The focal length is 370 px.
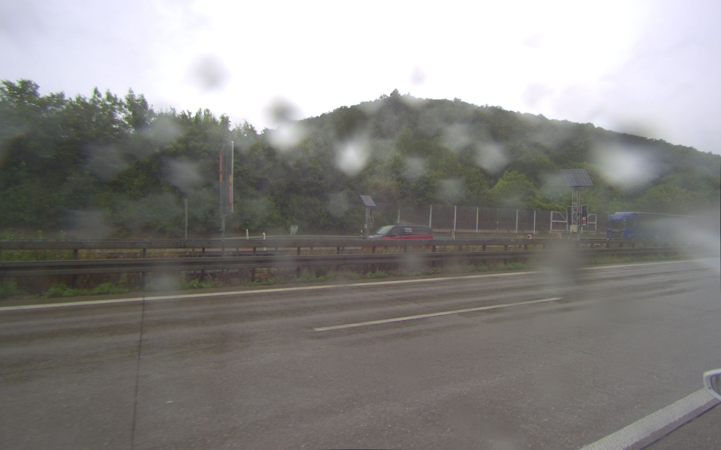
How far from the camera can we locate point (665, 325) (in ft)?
20.5

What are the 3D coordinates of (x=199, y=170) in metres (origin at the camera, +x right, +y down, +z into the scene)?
(-15.76, -5.25, 35.51)

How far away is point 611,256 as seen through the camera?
62.2 ft

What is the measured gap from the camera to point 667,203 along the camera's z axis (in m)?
76.7

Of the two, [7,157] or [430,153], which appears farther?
[430,153]

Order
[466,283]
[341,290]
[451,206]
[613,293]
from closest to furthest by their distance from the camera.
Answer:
[613,293] → [466,283] → [341,290] → [451,206]

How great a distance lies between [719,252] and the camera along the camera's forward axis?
25.9m

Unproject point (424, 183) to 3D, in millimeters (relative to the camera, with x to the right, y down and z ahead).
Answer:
(7340, -5113, 44700)

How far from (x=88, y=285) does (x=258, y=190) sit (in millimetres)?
32188

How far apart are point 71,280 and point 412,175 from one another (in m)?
39.9

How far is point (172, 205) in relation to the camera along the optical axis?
31798mm

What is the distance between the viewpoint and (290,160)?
1446 inches

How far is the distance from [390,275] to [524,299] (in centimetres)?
457

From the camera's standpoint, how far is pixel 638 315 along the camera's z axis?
6632 mm

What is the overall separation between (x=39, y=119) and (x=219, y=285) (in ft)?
106

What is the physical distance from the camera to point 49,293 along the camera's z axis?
24.9 ft

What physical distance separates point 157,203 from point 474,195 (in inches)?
1501

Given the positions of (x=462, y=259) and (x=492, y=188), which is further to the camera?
(x=492, y=188)

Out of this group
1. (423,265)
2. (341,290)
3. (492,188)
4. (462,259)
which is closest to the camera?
(341,290)

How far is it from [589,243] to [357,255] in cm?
1414

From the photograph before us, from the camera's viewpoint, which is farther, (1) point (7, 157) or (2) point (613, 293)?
(1) point (7, 157)

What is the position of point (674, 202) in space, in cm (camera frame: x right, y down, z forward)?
(6602, -512, 7841)

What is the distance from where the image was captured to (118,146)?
3140 cm
